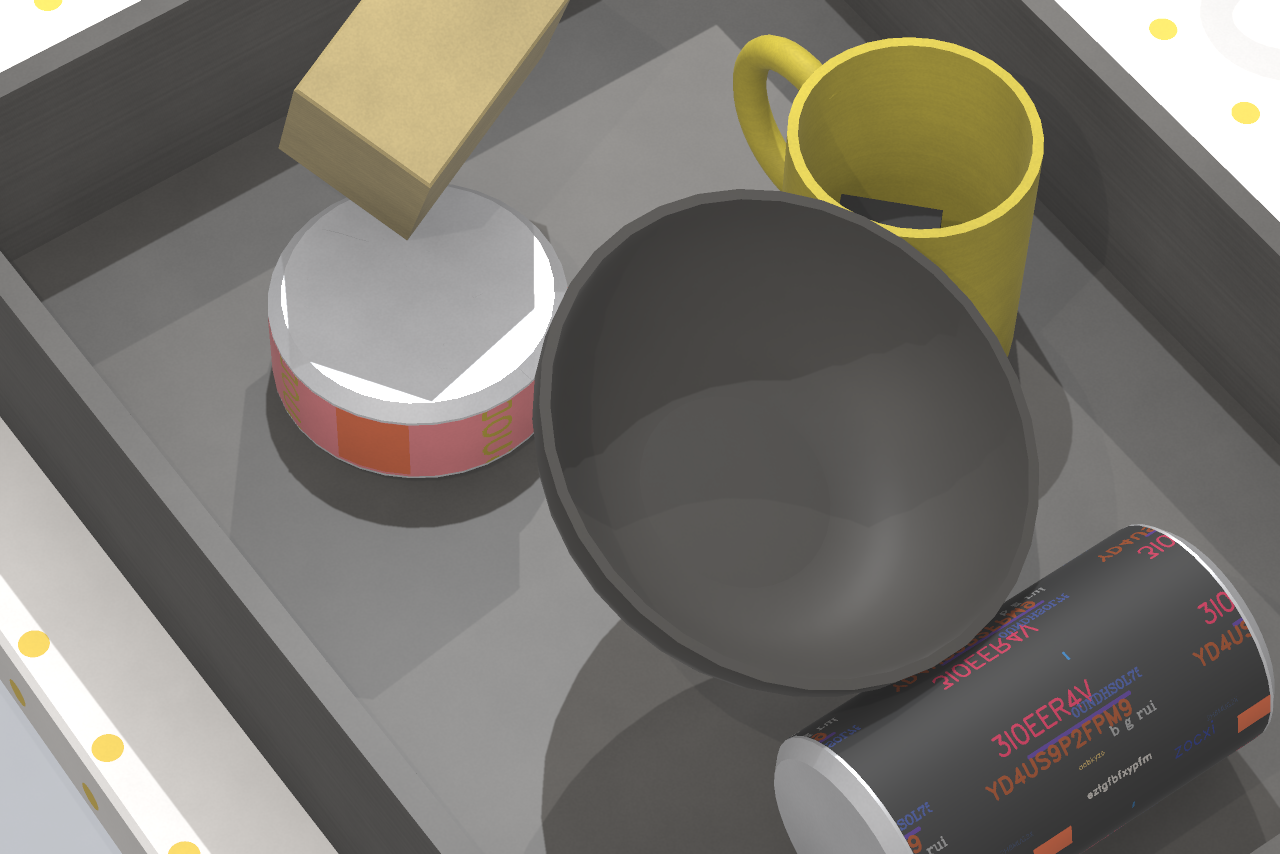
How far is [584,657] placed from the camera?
1130 mm

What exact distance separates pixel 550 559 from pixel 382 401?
6.5 cm

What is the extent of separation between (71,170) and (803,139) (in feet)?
0.70

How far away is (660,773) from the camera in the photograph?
1109mm

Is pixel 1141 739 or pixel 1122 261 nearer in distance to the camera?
pixel 1141 739

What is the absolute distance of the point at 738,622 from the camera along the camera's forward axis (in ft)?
3.55

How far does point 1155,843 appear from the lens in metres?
1.10

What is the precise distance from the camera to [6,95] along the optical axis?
1.15m

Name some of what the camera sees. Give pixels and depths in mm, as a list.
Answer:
- bowl (784, 444): 1109 mm

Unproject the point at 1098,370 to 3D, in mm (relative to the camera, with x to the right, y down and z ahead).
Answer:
(133, -16, 1189)

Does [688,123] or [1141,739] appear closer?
[1141,739]

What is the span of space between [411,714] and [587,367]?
111 mm

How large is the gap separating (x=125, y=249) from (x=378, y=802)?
24.0 cm

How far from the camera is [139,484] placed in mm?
1081

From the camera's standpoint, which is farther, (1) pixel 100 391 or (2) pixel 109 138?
(2) pixel 109 138

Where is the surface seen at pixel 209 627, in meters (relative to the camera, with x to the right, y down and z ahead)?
(-0.115, 0.053, 1.093)

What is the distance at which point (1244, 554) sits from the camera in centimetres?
115.4

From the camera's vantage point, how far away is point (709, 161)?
123.0 cm
